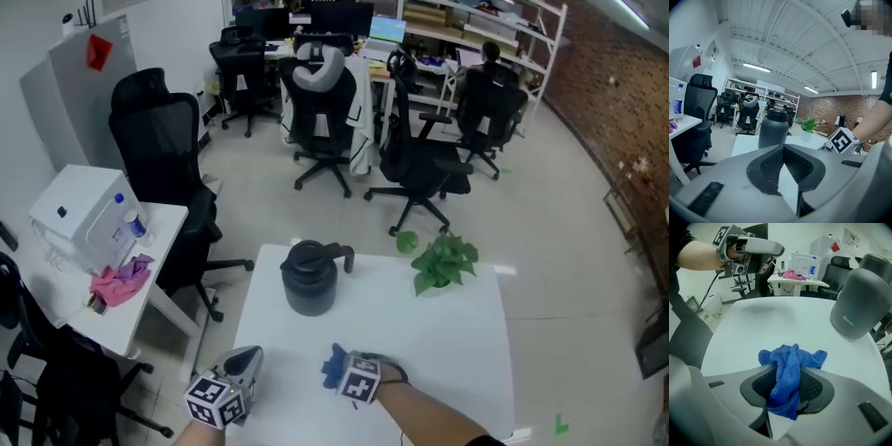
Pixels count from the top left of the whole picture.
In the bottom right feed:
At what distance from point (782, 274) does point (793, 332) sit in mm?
691

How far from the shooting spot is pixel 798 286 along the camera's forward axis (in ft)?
1.92

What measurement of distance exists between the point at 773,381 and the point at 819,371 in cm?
6.7

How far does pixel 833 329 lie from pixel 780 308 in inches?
6.97

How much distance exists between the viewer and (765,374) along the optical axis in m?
0.07

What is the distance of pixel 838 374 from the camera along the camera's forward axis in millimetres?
87

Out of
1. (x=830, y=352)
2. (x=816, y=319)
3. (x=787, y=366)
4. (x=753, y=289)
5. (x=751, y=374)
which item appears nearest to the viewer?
(x=751, y=374)

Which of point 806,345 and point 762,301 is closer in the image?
point 806,345

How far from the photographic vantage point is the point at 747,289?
4.395 feet

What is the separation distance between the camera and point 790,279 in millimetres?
470

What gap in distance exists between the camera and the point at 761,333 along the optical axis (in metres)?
0.15

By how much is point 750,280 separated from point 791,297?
5.442 ft

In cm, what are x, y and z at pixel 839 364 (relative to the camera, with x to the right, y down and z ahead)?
(11.9, 6.4, 9.7)

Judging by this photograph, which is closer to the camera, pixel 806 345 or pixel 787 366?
pixel 787 366

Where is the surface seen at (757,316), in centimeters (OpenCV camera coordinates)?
(-6.9, -5.3, 18.9)

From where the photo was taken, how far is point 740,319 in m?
0.19

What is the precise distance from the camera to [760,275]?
0.61 metres
